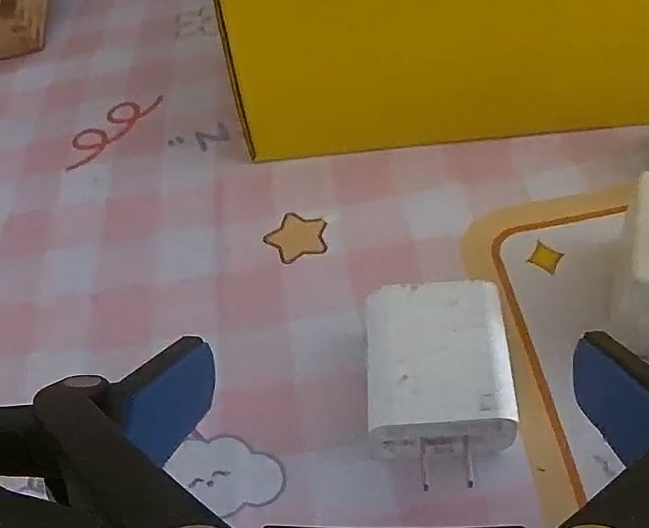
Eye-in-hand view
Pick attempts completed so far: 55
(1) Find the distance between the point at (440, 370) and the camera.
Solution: 19.5cm.
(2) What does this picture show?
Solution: A gripper with blue-padded fingers is reaching toward a white plug charger on a pink and white checked surface, with a yellow box behind it.
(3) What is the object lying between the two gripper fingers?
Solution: A white plug charger
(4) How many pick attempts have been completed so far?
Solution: 55 pick attempts have been completed so far.
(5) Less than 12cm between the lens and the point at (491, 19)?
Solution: No
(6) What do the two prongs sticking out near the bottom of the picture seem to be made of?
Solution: Metal
